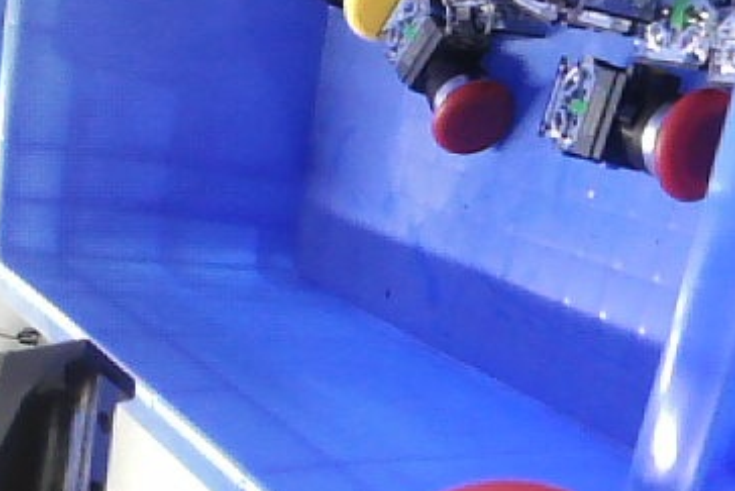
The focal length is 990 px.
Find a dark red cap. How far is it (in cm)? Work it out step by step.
Position in the image: (691, 128)
Edge pixels: (674, 196), (701, 90)
Apparent size = sqrt((701 - 674)^2 + (196 - 90)^2) = 109 px
Actual size ≈ 3.7 cm
Distance = focal length * actual size / apparent size = 990 * 3.7 / 109 = 33.6 cm
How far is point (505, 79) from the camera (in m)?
0.445
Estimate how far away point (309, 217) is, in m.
0.567
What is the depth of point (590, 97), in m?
0.371
